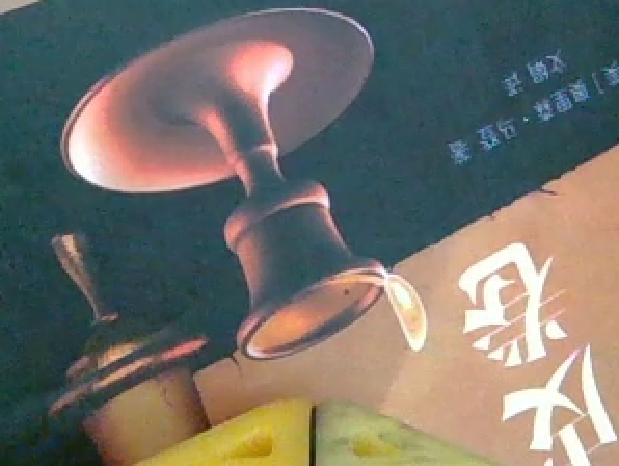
depth from camera for the spot at (337, 350)
I need it in millimetres. Use a full sentence.
=> Along the camera's viewing axis, the spot at (337, 350) is 107 millimetres out.
How far back from the lens is the spot at (368, 182) in millimetres? Use a full sentence.
=> From the viewpoint of this photo, the spot at (368, 182) is 107 millimetres away.
Need the farther of the spot at (61, 269) and the spot at (534, 454) from the camera. Use a full sentence.
=> Checking the spot at (61, 269) against the spot at (534, 454), the farther from the camera turns out to be the spot at (534, 454).
What's the length of the vector from the spot at (368, 182) to the spot at (534, 454) in millimetres? Use a full sentence.
=> The distance separating the spot at (368, 182) and the spot at (534, 454) is roughly 45 millimetres.
